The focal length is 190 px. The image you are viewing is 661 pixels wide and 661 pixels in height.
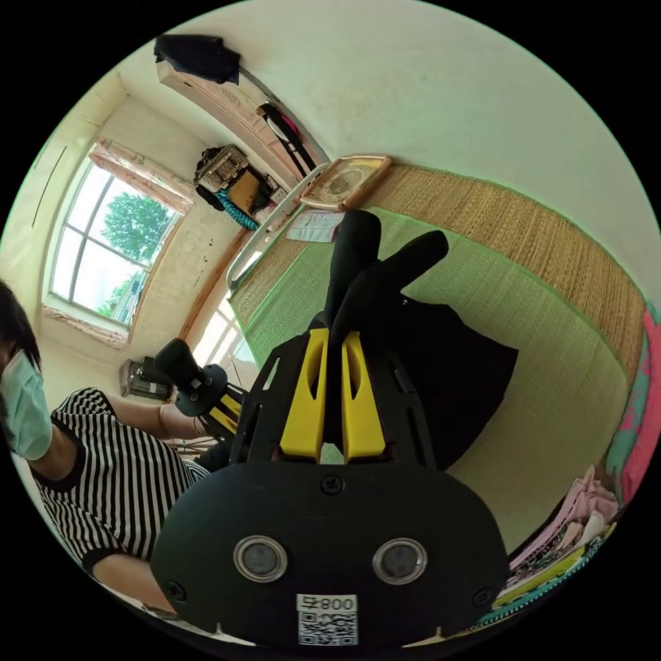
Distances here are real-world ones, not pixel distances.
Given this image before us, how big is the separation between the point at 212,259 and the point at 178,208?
1.235 metres

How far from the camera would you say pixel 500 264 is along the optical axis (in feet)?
1.479

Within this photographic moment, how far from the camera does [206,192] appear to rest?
2.219 m

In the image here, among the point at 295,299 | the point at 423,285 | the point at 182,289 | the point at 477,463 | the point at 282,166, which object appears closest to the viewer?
the point at 477,463

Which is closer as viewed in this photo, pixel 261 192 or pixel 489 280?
pixel 489 280

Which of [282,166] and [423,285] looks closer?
[423,285]

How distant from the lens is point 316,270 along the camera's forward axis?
34.53 inches

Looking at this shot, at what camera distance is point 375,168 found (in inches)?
30.25

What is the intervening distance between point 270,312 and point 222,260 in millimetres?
3368

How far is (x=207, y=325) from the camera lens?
321.7cm

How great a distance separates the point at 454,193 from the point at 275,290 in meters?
0.998

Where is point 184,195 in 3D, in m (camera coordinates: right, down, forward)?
(-2.551, -2.401, 2.184)

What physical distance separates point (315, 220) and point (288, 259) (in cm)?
27.8

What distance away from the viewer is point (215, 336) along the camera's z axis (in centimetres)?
289.7

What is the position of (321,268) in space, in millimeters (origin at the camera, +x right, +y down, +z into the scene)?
(-54, -314, 862)

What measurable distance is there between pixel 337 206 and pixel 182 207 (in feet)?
11.210

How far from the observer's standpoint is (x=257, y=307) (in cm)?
104.0

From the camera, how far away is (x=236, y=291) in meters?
1.249

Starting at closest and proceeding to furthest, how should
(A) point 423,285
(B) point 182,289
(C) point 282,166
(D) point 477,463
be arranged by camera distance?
1. (D) point 477,463
2. (A) point 423,285
3. (C) point 282,166
4. (B) point 182,289

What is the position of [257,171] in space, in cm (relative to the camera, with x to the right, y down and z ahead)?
(-115.2, -250.7, 217.0)

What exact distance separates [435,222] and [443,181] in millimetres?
284

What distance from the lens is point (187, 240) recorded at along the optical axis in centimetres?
272.7

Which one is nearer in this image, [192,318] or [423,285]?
[423,285]
